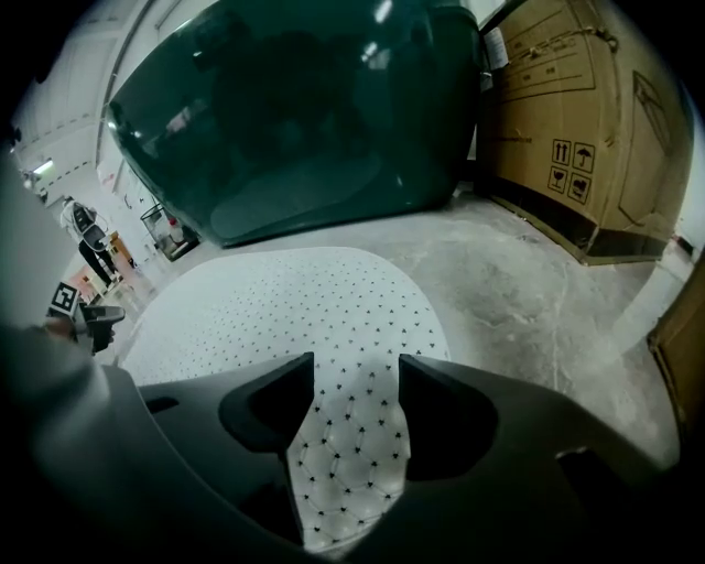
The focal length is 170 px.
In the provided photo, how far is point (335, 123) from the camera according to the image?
235 mm

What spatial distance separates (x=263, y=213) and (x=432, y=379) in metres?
0.43

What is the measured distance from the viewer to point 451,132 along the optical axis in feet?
0.80

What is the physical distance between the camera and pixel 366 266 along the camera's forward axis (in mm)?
237

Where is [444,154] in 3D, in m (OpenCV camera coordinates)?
(0.188, -0.251, 0.276)

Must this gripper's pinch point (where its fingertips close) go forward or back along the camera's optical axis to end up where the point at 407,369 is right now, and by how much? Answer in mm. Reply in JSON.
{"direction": "back", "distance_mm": 22}

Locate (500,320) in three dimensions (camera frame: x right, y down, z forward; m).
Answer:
(0.141, 0.042, 0.127)

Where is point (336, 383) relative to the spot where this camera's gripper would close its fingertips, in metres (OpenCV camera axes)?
(-0.007, 0.033, 0.013)

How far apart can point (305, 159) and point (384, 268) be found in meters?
0.26

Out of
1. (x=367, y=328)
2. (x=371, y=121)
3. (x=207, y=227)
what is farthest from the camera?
(x=207, y=227)

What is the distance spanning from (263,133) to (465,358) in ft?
1.45

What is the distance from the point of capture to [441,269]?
201 mm

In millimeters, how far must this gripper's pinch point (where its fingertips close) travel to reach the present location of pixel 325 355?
44

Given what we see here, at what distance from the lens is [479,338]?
0.12 m

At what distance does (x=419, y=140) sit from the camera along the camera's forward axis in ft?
0.83

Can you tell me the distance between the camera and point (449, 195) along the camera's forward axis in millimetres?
365

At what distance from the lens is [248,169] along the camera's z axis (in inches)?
11.01

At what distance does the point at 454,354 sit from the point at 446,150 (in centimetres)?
37.3

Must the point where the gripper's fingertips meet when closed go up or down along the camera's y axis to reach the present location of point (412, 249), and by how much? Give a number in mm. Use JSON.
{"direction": "up", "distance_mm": 94}

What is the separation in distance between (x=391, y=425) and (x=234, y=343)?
0.620 ft

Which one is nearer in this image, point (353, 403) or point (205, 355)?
point (353, 403)

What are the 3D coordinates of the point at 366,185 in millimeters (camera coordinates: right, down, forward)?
(26, -187, 320)

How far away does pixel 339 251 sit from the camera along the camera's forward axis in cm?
28.3

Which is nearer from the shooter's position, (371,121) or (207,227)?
(371,121)

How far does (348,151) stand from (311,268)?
229 millimetres

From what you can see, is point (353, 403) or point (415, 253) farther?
point (415, 253)

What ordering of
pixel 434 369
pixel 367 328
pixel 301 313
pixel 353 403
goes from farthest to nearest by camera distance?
pixel 301 313 → pixel 367 328 → pixel 353 403 → pixel 434 369
